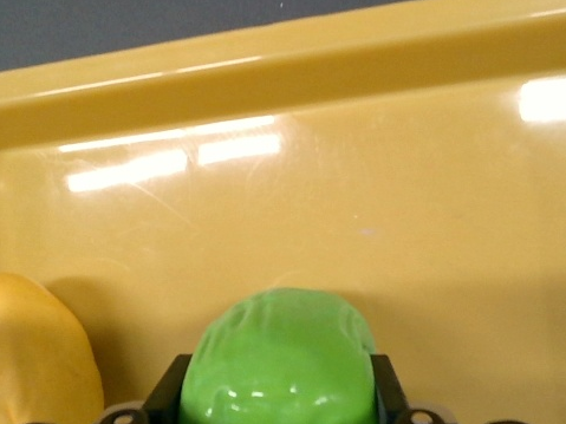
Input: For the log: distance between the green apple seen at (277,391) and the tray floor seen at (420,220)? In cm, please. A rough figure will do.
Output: 9
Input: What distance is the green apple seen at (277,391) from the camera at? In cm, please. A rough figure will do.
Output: 12
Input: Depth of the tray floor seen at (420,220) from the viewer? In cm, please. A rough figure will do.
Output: 18
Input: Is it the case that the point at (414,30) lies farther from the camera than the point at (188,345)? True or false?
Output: False.
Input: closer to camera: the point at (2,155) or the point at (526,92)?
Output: point at (526,92)
